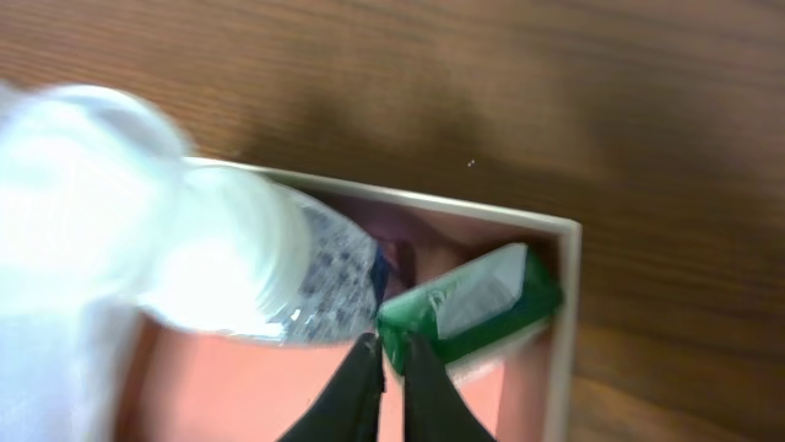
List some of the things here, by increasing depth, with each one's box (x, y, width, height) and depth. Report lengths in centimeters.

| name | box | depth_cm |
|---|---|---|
| blue white packet | [251, 187, 140, 157] | 11.3 |
| green plastic packet | [377, 243, 186, 131] | 11.6 |

